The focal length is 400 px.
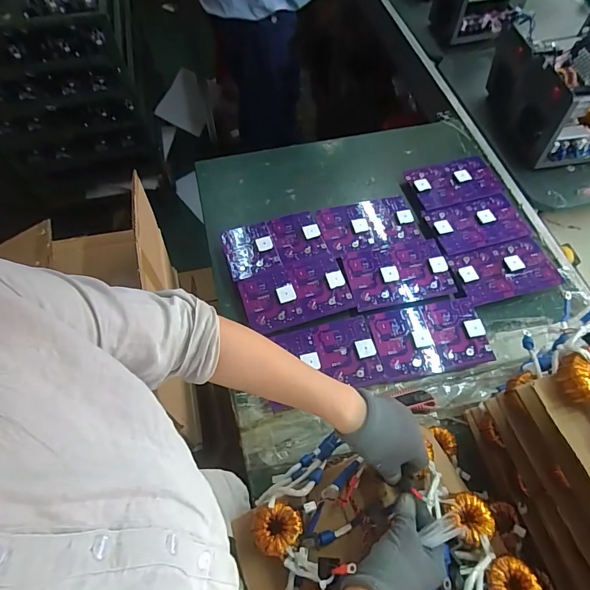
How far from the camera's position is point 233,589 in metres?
0.362

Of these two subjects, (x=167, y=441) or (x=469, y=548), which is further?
(x=469, y=548)

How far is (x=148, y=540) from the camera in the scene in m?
0.277

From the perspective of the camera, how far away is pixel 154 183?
1.683 meters

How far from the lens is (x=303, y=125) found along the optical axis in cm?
195.6

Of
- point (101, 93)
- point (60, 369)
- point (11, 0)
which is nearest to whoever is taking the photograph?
point (60, 369)

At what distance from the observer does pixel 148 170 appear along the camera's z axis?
164.4cm

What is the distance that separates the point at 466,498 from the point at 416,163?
2.470ft

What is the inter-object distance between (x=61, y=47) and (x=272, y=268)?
1.094 metres

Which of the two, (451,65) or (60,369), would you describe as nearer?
(60,369)

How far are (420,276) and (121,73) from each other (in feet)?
4.020

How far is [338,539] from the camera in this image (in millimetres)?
503

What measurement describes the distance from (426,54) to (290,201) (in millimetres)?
755

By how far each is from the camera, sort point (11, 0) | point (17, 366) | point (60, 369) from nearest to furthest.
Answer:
point (17, 366) < point (60, 369) < point (11, 0)

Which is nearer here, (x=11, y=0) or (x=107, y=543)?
(x=107, y=543)

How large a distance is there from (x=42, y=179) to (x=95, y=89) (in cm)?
49.2

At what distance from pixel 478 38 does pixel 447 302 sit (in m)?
0.965

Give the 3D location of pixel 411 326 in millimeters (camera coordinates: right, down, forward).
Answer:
(211, 57, 718)

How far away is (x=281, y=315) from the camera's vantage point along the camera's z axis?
2.403 ft

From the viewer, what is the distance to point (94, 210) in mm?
1767

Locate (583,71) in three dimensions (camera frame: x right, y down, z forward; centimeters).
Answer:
(71.8, -55.4, 98.6)

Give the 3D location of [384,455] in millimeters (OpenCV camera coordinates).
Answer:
(102, 183, 452)

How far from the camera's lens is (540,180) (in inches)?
36.30
